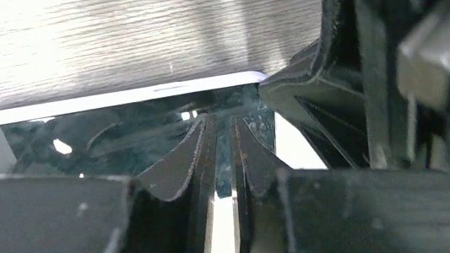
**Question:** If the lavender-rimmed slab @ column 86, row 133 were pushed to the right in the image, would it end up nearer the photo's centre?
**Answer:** yes

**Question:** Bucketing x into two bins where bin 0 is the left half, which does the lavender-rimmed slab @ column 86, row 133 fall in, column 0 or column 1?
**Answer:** column 0

